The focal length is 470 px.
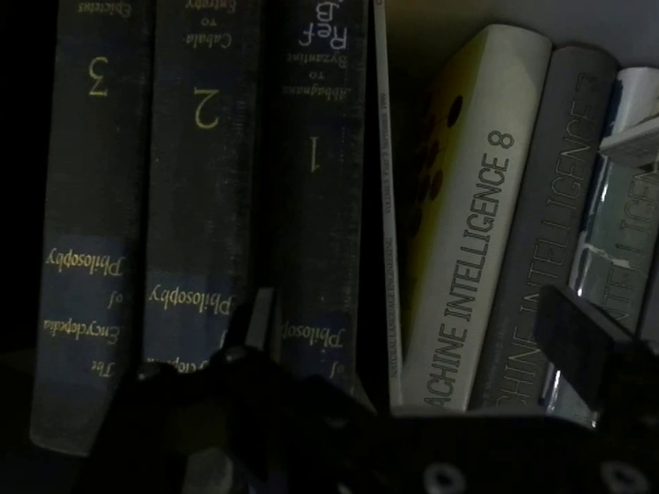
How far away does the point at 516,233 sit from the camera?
0.265 m

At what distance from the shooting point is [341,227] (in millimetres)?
197

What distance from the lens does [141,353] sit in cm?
19.3

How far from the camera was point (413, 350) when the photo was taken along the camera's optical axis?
0.268 meters

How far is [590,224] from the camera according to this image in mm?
265

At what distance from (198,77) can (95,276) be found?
9.0cm

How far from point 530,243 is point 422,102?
0.169 meters

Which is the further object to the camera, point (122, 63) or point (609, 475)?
point (122, 63)

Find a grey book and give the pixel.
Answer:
(548, 206)

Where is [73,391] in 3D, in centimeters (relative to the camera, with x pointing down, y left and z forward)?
(5.7, 10.2, 18.4)

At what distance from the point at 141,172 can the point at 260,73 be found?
6.4 cm

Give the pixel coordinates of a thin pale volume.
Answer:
[390,226]

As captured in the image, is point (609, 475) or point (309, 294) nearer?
point (609, 475)

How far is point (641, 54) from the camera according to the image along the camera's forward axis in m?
0.262

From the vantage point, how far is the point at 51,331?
18.6cm

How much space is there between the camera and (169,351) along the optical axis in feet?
0.612

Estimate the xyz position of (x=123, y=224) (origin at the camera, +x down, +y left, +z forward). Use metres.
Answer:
(-0.009, 0.083, 0.187)

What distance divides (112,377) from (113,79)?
0.399 feet

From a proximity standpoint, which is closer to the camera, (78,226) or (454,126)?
(78,226)
